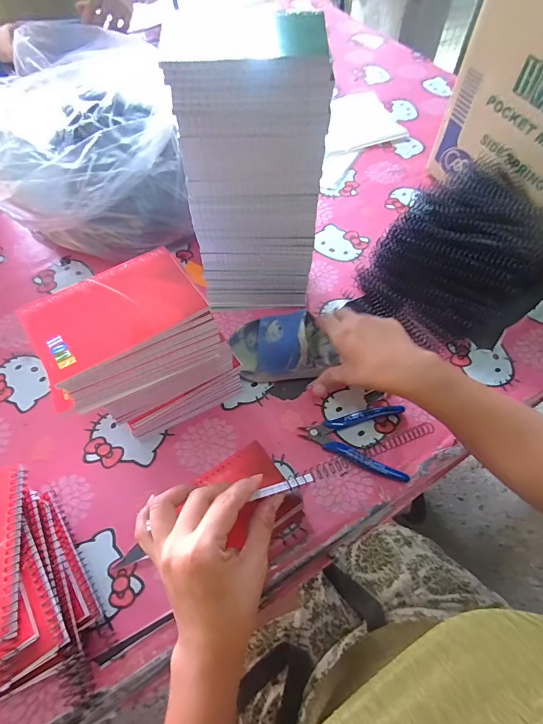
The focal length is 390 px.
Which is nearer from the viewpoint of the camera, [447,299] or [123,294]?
[123,294]

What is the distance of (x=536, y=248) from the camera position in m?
0.475

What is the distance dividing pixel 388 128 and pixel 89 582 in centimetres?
89.4

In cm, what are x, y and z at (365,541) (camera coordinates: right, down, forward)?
(13.5, 25.8, 54.7)

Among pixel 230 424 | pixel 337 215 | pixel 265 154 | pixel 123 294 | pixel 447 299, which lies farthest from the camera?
pixel 337 215

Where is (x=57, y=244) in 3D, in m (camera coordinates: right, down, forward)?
(-0.325, -0.177, 0.616)

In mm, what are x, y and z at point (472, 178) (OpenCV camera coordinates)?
(270, -244, 541)

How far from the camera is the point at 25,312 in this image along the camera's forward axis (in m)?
0.317

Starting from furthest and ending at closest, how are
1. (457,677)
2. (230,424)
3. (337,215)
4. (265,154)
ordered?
(337,215) → (230,424) → (265,154) → (457,677)

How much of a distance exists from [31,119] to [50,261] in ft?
0.585

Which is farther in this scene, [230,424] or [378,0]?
[378,0]

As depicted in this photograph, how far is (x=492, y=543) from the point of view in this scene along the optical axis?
1.132 metres

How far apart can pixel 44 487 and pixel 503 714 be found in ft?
1.401

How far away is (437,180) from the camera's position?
68.4cm

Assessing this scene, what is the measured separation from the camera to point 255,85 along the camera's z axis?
33.1 centimetres

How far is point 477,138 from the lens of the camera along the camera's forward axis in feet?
1.950

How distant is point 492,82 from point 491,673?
666 mm

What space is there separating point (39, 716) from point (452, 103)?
0.880 metres

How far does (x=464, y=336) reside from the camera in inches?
19.72

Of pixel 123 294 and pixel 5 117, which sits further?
pixel 5 117

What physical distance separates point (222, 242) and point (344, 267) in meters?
0.210

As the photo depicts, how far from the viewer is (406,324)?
0.521m

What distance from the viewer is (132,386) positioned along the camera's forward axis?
13.80 inches
